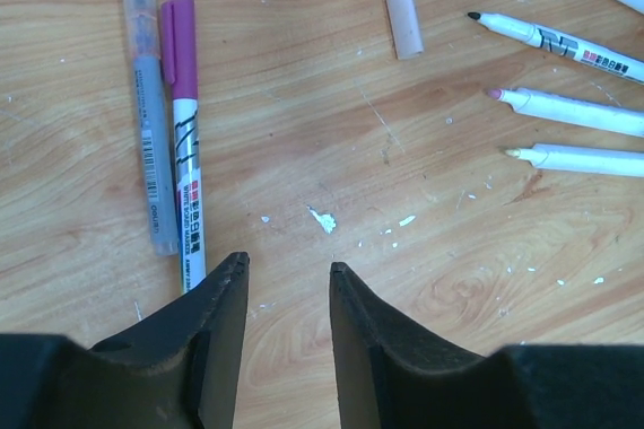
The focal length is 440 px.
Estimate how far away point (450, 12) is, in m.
0.215
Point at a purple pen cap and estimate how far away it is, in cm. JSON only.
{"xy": [177, 10], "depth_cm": 17.6}
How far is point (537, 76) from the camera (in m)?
0.229
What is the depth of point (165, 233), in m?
0.181
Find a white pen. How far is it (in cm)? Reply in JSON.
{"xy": [584, 52], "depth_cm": 22.3}
